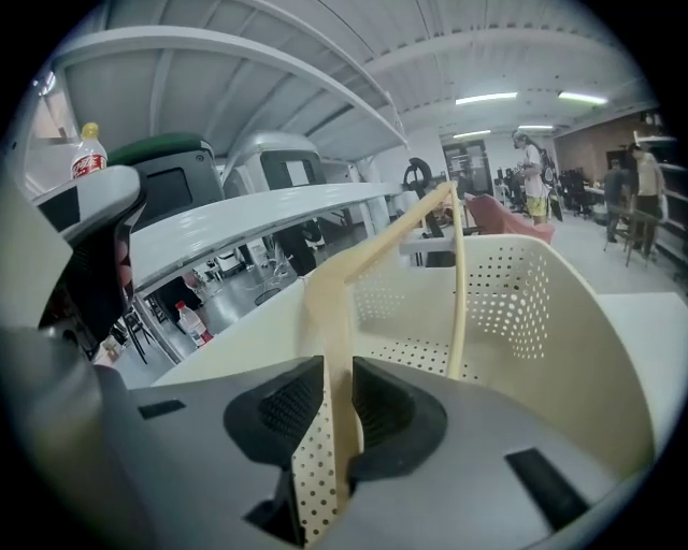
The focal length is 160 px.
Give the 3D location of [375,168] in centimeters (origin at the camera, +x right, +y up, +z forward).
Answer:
(38.7, 122.4, 159.2)

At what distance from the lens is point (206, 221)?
0.153 metres

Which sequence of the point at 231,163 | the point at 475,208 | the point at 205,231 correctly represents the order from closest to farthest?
the point at 205,231 → the point at 231,163 → the point at 475,208

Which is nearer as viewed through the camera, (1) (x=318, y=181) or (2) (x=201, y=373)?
(2) (x=201, y=373)

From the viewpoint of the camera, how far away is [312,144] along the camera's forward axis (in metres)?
0.467

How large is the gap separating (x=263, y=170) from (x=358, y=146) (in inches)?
41.46

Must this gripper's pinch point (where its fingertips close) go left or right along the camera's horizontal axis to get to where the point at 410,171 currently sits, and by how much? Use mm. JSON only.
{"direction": "right", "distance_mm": 399}

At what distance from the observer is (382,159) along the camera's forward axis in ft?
13.766

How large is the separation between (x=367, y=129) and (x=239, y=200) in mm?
1018

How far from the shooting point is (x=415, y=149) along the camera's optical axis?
11.998ft

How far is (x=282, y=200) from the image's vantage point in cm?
23.7

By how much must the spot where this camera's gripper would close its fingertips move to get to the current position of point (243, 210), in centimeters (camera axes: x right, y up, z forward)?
(-12.4, 14.3, 8.3)

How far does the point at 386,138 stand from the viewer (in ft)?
3.102

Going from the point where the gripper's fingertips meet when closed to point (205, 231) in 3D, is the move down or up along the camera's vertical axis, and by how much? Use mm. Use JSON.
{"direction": "up", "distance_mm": 107}

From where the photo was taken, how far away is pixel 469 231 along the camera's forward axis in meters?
1.000

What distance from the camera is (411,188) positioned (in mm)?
778

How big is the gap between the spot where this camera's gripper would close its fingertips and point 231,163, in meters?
0.566

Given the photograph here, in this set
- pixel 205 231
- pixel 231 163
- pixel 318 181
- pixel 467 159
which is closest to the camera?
pixel 205 231

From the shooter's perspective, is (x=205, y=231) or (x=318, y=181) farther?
(x=318, y=181)

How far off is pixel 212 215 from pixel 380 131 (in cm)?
115.7

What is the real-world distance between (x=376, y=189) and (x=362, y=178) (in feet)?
4.250

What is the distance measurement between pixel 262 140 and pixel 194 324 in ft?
2.122

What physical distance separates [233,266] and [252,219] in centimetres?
452.2

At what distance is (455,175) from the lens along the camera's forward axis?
3.900m

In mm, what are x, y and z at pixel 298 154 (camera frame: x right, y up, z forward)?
(-133, 383, 424)

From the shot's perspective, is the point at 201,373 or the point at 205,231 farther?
the point at 205,231

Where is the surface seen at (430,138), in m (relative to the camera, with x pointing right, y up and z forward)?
(2.456, 3.835, 3.297)
